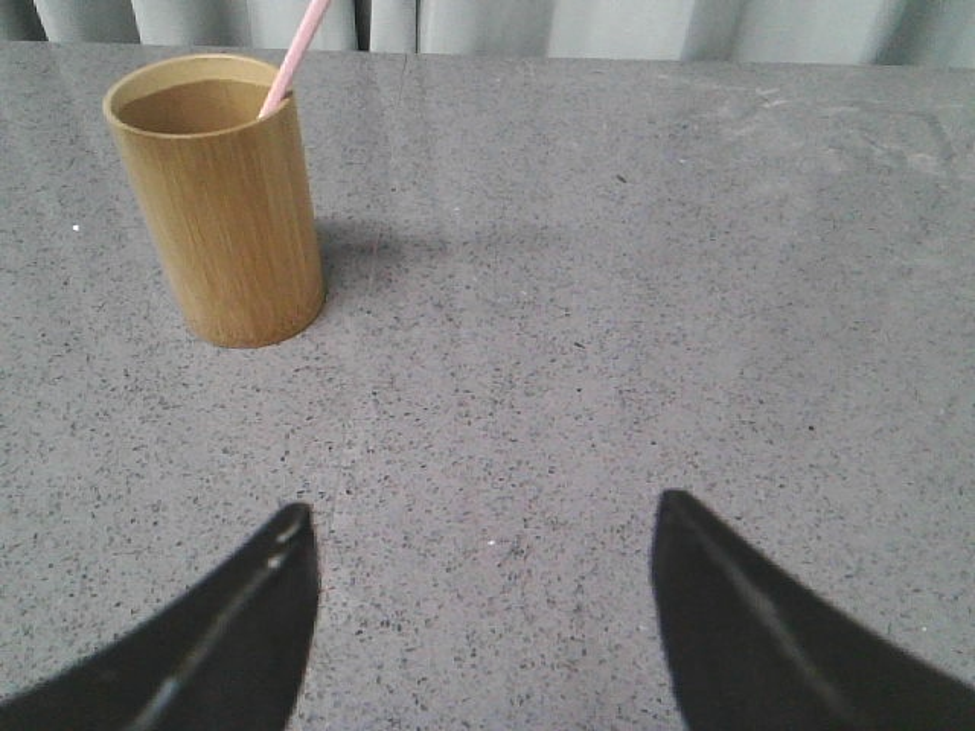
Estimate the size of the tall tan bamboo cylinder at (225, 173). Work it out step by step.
Physical span ≈ 14.6 cm
Edges: (181, 58), (287, 337)
Span in pixels = sqrt((287 - 181)^2 + (337 - 58)^2) = 298 px
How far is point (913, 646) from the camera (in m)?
0.304
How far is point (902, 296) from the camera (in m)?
0.455
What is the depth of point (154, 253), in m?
0.461
